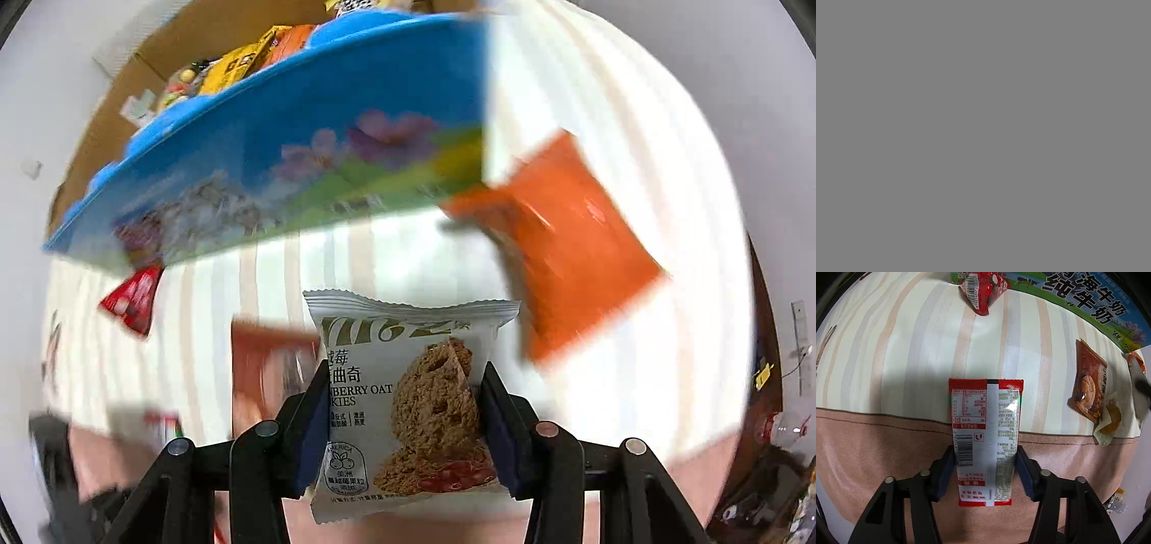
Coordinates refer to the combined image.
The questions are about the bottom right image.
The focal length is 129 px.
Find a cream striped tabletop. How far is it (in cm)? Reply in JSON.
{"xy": [903, 341], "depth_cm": 8.8}
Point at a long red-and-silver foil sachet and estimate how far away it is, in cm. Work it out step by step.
Location: (985, 439)
Endpoints: (953, 443), (1017, 443)
Size in the image = 1017 - 953 = 64 px
Actual size ≈ 5.2 cm
Distance from the camera = focal length · actual size / size in the image = 129 · 5.2 / 64 = 10.5 cm
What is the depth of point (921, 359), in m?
0.093
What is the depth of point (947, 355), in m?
0.096
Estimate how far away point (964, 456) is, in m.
0.102
